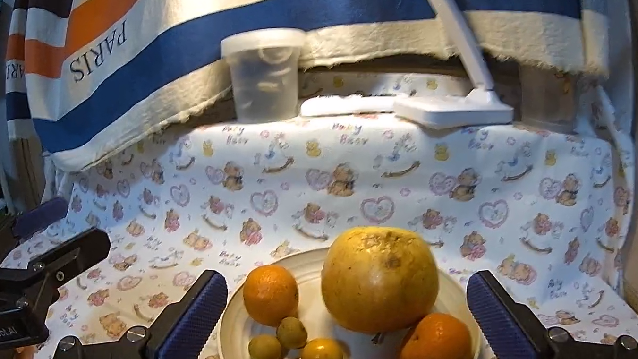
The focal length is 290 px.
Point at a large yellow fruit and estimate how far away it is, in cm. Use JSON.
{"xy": [380, 279], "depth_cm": 16.8}
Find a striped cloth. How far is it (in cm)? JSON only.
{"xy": [147, 17], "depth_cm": 24.5}
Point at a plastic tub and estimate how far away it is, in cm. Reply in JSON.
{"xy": [262, 58], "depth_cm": 28.5}
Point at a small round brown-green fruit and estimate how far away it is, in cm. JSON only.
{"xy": [291, 331], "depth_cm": 18.4}
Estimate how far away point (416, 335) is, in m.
0.16
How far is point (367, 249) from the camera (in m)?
0.18
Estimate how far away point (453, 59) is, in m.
0.36
